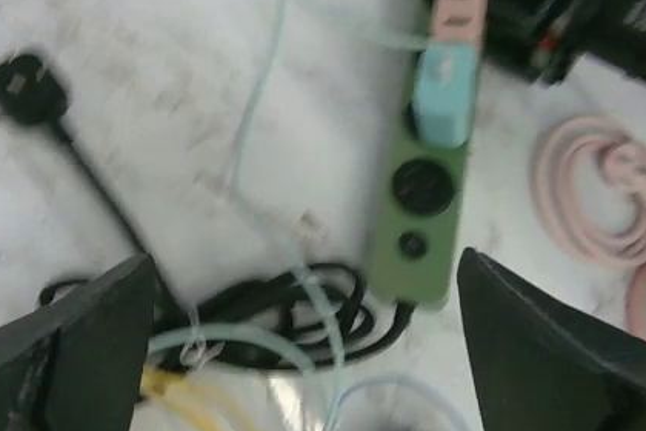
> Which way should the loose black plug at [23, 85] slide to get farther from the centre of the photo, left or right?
left
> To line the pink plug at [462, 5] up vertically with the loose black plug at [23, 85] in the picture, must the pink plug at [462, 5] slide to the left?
yes
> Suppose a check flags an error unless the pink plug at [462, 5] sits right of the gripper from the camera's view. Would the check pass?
yes
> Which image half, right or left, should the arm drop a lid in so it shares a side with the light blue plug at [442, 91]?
right
